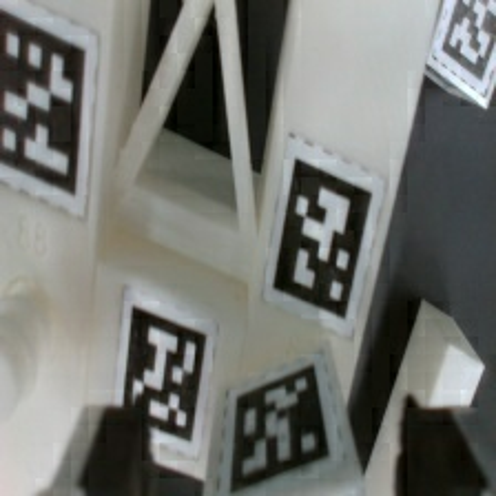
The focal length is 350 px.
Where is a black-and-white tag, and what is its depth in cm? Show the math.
Pixel: (167, 353)
Edges: (117, 367), (207, 378)
Apparent span = √((207 - 117)² + (378 - 367)²) = 91 px
Physical span ≈ 2.5 cm
Distance = focal length × physical span / apparent span = 350 × 2.5 / 91 = 9.6 cm
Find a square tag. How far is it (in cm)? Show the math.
Pixel: (328, 204)
Edges: (274, 225), (371, 247)
Apparent span = √((371 - 274)² + (247 - 225)²) = 99 px
Physical span ≈ 2.7 cm
Distance = focal length × physical span / apparent span = 350 × 2.7 / 99 = 9.5 cm
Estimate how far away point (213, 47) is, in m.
0.18
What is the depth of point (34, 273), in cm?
9.5
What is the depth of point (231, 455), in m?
0.08
